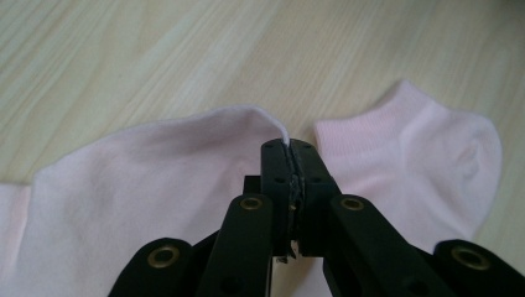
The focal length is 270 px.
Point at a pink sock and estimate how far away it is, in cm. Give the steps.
Pixel: (410, 154)
Edge pixels: (361, 115), (488, 211)
Span in pixels = sqrt((488 - 361)^2 + (211 - 115)^2) = 159 px
Actual span: about 8.1 cm
Distance = focal length * actual span / span in pixels = 270 * 8.1 / 159 = 13.8 cm
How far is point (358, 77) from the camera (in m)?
0.152
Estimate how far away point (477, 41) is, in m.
0.161
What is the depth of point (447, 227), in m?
0.133
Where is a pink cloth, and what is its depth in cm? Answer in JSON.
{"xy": [145, 187], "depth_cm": 13.2}
